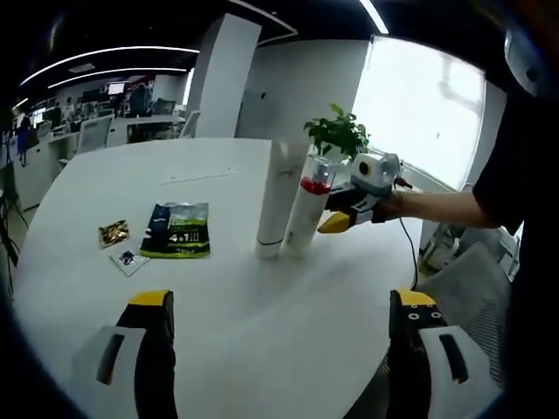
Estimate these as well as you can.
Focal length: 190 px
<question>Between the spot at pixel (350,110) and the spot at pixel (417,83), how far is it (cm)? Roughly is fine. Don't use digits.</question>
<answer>One hundred ten centimetres</answer>
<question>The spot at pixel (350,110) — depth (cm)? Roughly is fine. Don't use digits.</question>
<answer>Two hundred nineteen centimetres</answer>
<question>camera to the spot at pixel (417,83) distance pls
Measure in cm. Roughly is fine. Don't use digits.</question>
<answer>One hundred forty-six centimetres</answer>
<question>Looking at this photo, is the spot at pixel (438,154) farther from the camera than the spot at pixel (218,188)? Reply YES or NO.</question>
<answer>YES</answer>
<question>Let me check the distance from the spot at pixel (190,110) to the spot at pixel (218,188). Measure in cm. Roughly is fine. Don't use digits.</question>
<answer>Two hundred eighty-six centimetres</answer>
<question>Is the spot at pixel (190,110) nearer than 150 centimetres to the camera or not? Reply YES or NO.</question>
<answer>NO</answer>
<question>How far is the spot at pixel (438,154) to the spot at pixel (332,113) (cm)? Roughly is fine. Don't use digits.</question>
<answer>One hundred fifty-nine centimetres</answer>
